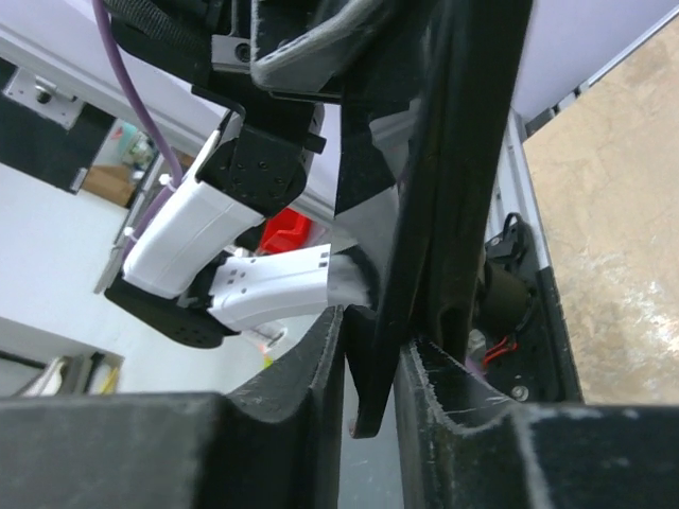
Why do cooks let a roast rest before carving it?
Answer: Resting helps the meat hold on to its juices, so less runs out when it's carved.
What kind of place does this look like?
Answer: A robotics workshop or lab
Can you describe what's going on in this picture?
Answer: A tilted close-up shows dark gripper fingers at the bottom edge, with a glossy black object between them. Behind it is a jointed robot arm with white and black parts and a purple cable. A tan surface is on the right, and a pale floor with assorted items is in the background on the left.
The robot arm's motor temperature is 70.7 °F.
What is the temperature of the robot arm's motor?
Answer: The robot arm's motor temperature is 70.7 °F.
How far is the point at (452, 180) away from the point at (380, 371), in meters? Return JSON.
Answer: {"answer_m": 0.054}
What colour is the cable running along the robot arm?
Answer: Purple
